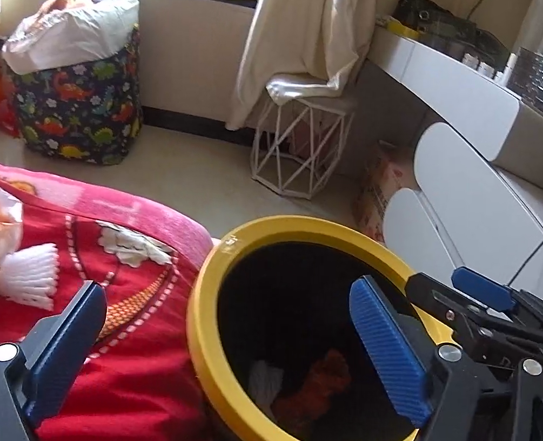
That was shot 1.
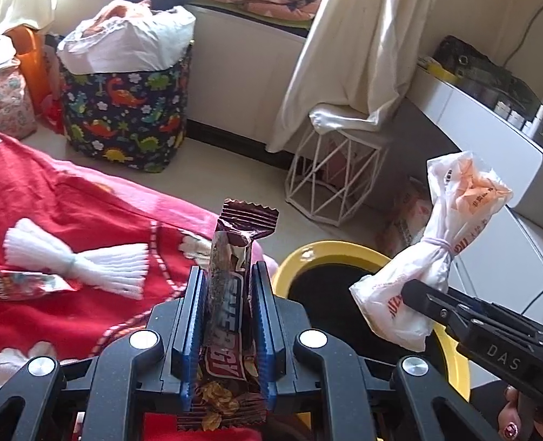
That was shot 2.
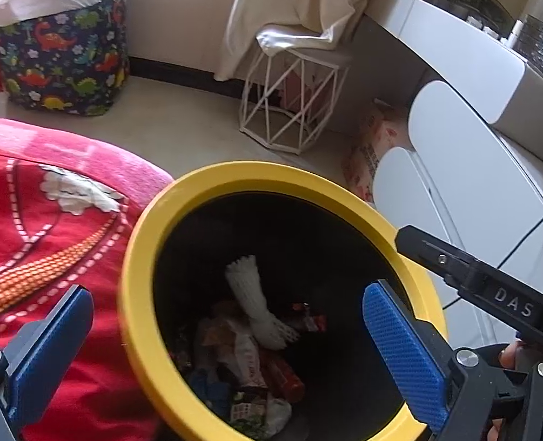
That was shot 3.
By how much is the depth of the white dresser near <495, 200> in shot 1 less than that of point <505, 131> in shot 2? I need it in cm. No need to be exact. 11 cm.
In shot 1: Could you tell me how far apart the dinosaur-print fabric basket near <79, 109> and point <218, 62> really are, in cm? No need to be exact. 63 cm.
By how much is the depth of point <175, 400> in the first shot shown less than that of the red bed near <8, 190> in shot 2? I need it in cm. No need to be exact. 6 cm.
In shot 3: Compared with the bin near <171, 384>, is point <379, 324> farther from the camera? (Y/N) N.
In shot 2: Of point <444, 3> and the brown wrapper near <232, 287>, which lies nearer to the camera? The brown wrapper near <232, 287>.
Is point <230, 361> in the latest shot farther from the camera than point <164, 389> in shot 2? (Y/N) Y.
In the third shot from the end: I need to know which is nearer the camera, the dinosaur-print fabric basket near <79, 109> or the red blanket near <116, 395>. The red blanket.
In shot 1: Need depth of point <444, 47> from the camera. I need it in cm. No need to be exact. 102 cm.
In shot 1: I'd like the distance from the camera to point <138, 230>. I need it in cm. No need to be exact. 30 cm.
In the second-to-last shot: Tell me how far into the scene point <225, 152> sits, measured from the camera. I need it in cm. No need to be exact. 156 cm.
